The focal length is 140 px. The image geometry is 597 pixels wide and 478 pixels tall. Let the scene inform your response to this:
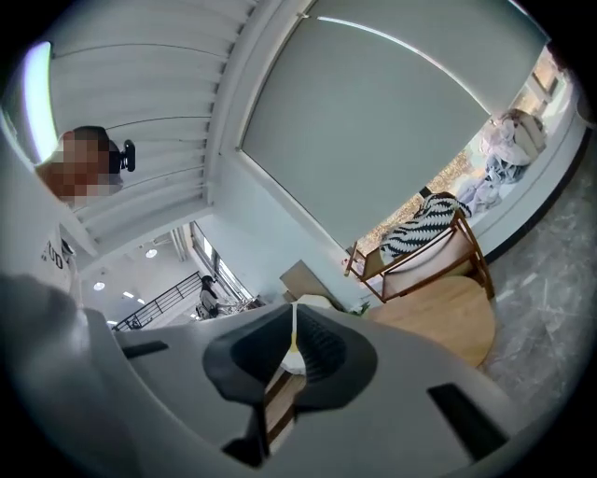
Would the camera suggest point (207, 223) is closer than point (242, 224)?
No

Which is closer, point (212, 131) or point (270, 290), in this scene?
point (212, 131)

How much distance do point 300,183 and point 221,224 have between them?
1738 mm

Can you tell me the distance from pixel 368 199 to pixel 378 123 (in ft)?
1.922

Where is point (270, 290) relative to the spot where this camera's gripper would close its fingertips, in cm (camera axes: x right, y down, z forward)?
(-46.8, 93.9, 226.3)

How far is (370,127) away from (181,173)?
7.304 ft

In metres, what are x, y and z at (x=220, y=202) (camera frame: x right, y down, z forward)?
(-1.221, -0.520, 2.032)

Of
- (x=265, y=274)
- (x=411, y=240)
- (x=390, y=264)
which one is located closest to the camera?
(x=411, y=240)

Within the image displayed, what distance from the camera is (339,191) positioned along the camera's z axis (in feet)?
3.888

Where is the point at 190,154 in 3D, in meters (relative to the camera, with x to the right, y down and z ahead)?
(-1.388, -1.044, 1.412)

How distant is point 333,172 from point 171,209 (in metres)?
2.386

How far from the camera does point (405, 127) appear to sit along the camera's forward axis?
678mm

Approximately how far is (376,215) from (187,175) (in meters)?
2.388

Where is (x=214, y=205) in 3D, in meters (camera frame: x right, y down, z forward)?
(-1.457, -0.507, 2.210)

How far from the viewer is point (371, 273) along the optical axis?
0.799 metres

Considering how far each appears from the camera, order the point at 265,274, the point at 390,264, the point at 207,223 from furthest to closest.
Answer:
the point at 207,223, the point at 265,274, the point at 390,264

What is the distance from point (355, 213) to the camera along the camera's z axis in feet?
3.882

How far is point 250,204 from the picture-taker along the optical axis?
1643 millimetres

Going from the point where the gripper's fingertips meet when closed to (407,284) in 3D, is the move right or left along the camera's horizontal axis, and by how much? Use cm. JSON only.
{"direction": "right", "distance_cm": 69.3}

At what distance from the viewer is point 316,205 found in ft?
4.518

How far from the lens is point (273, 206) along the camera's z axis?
143.7 centimetres

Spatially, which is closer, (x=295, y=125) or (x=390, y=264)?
(x=390, y=264)

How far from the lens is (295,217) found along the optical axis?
137.1 centimetres

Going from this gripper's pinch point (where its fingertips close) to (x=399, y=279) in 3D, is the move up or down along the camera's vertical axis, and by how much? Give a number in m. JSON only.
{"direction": "down", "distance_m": 0.255}

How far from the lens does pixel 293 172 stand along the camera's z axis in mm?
1347

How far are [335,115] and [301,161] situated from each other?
19.92 inches

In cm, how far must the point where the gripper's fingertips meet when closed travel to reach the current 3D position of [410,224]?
83.5
